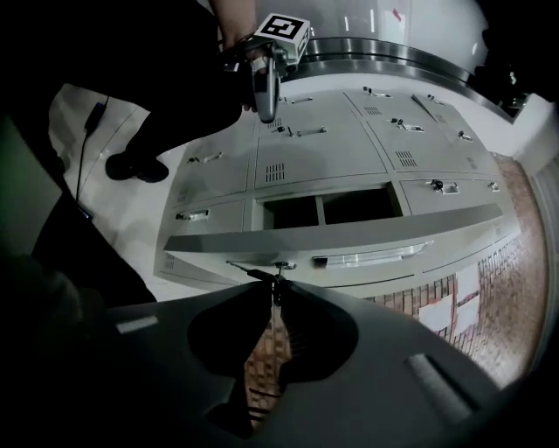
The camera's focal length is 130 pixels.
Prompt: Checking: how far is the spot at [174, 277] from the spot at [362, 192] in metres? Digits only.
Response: 0.723

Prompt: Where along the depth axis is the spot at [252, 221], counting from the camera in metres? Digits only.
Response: 0.385

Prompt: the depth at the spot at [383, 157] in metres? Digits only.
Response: 0.337

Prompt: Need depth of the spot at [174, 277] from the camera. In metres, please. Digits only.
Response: 0.397

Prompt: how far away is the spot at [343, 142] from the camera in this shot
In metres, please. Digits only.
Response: 0.391

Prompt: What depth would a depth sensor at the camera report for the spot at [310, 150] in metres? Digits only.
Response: 0.412

